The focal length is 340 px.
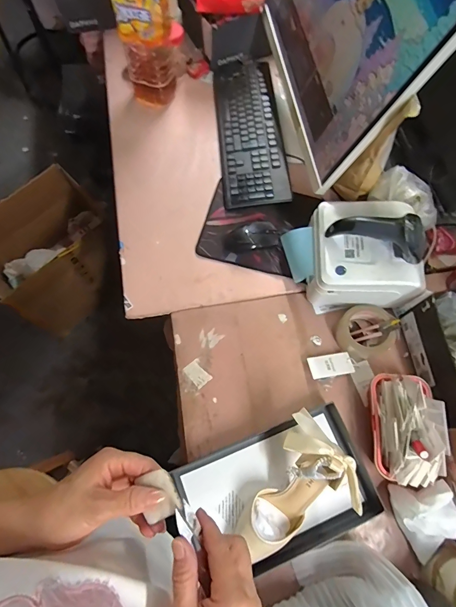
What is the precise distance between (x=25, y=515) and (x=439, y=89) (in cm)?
95.4

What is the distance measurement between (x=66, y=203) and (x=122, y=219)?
2.224ft

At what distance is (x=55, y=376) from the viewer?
128.4 centimetres

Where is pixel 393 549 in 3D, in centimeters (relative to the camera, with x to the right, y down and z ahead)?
(26.8, 40.0, 54.0)

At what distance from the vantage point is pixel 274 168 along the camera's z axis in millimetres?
770

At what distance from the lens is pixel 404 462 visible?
51.1 cm

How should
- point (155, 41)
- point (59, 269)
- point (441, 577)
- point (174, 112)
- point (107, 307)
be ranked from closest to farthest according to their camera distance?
point (441, 577)
point (155, 41)
point (174, 112)
point (59, 269)
point (107, 307)

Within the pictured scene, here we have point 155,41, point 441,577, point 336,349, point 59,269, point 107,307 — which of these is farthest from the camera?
point 107,307

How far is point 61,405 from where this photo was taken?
1.26 meters

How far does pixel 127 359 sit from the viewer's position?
1281 mm

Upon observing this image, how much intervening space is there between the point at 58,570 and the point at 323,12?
892mm

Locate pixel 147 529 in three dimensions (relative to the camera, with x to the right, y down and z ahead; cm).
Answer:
(-7.6, 21.3, 31.5)

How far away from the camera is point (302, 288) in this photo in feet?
2.31

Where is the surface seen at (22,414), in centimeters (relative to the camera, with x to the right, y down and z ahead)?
(-75.9, 41.2, 124.7)

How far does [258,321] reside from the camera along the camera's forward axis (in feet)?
2.21

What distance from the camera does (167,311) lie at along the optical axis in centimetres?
67.8

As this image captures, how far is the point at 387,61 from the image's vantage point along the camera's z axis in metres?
0.50

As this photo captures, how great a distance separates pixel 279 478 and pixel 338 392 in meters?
0.19

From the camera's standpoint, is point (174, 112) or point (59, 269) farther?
point (59, 269)

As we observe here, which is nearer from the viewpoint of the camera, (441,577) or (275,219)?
(441,577)

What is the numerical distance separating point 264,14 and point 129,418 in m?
1.31

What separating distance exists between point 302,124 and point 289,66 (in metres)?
0.16
